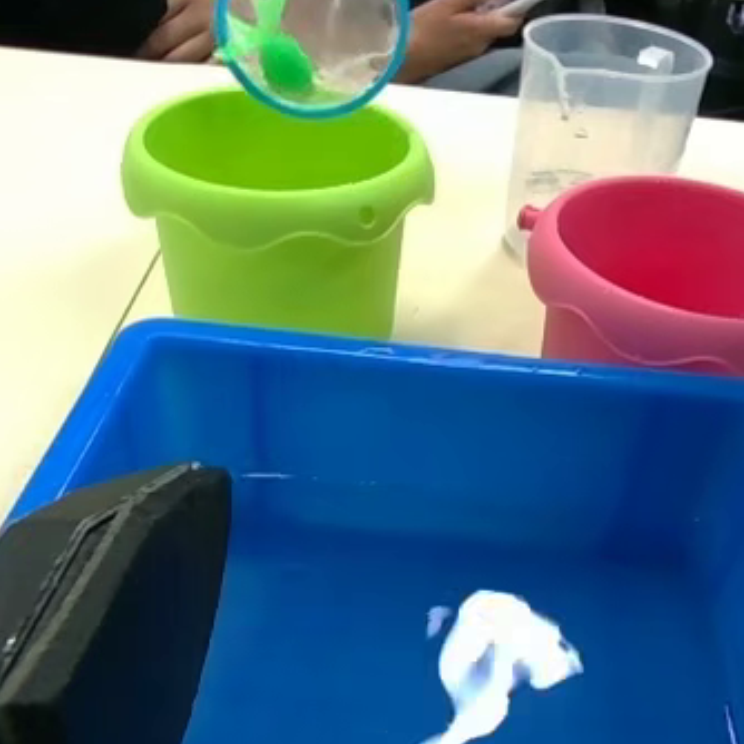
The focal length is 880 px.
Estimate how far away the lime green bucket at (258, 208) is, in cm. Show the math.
True size ≈ 9.2 cm
Endpoints: (126, 194), (403, 224)
Apparent size = sqrt((403 - 126)^2 + (224 - 194)^2) = 279 px
Distance from the camera = focal length * true size / apparent size = 880 * 9.2 / 279 = 29.0 cm
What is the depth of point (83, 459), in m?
0.201
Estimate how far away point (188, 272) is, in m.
0.304
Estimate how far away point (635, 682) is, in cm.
23.8
